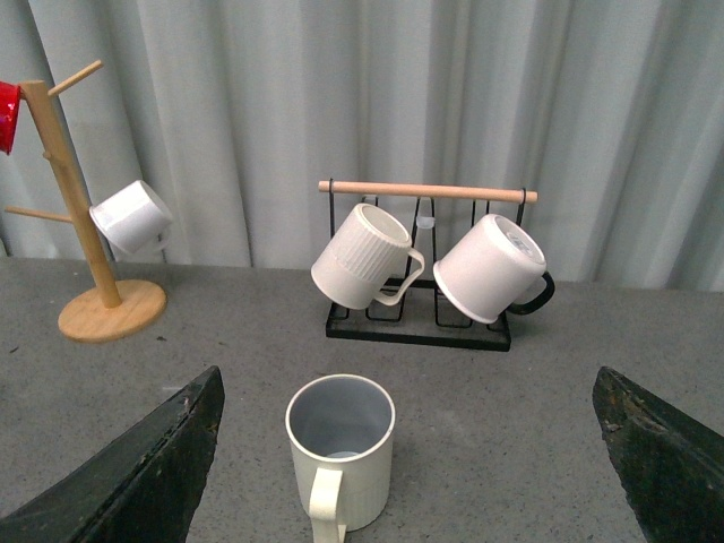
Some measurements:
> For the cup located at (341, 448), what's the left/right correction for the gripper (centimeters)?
About 2.9cm left, I think.
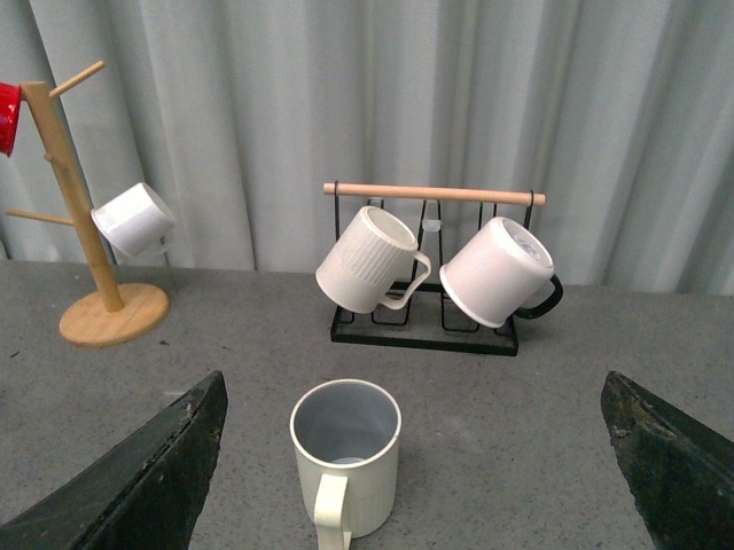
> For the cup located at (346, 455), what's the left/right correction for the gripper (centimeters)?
About 2.8cm left, I think.
